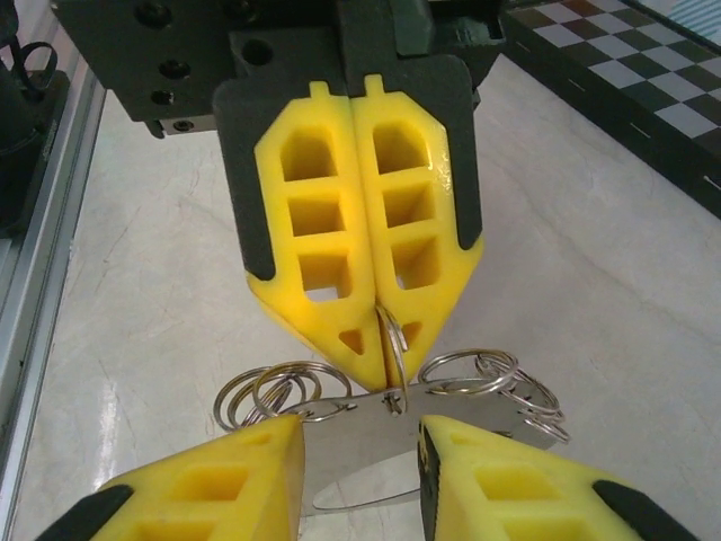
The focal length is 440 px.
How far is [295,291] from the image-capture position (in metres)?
0.089

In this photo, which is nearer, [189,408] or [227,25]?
[227,25]

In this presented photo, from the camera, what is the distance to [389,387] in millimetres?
99

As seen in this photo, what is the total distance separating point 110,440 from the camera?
9.21 inches

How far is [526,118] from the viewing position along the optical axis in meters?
0.439

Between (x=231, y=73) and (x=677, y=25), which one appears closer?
(x=231, y=73)

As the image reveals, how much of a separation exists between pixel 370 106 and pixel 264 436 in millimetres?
67

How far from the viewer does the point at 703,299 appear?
32.3cm

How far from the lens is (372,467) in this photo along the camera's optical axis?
23.7cm

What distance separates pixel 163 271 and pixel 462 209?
255mm

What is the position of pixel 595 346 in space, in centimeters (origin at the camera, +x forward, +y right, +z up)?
(29.2, 16.0, -5.0)

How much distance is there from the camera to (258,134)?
8.6 cm

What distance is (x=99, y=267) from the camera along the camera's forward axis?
0.297 metres

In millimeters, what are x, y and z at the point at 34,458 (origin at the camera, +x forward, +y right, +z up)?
(226, -166, -96)

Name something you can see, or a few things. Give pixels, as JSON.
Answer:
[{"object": "keyring", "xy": [361, 445]}]

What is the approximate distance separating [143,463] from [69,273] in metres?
0.143

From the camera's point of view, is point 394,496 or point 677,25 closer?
point 394,496

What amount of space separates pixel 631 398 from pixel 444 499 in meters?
0.261
